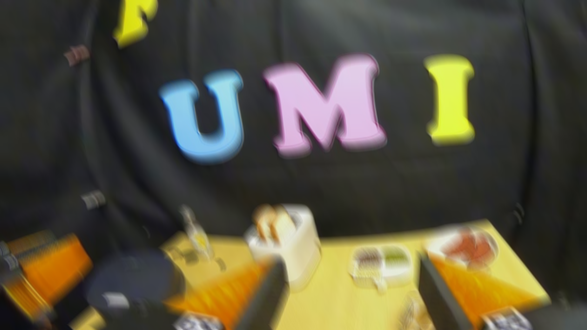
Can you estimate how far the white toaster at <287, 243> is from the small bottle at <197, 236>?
356 mm
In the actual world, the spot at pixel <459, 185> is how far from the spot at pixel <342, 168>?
435 mm
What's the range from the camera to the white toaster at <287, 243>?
612 mm
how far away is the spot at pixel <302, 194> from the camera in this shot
929 mm
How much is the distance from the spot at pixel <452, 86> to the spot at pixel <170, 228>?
1264 mm
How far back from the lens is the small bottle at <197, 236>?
803 mm
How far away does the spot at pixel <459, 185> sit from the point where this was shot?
837 mm
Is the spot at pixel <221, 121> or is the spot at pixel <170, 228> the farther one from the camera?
The spot at pixel <170, 228>
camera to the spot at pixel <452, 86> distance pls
747 mm
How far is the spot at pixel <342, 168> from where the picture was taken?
883 mm
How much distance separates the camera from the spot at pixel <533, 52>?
605 mm
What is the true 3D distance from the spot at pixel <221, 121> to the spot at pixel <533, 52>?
1185 mm
